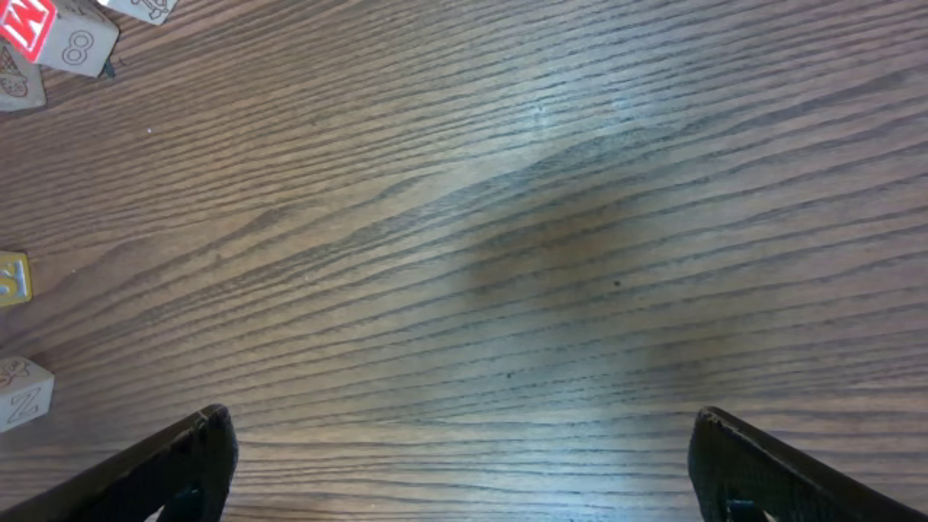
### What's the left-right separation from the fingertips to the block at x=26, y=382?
262 mm left.

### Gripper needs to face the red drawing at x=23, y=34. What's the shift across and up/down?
204 mm left and 76 mm up.

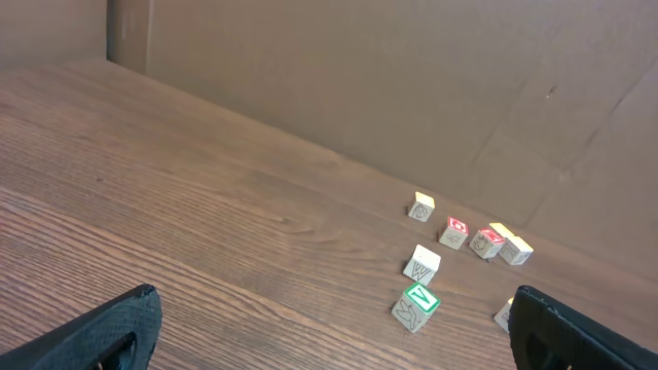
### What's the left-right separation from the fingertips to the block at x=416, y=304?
81 mm right.

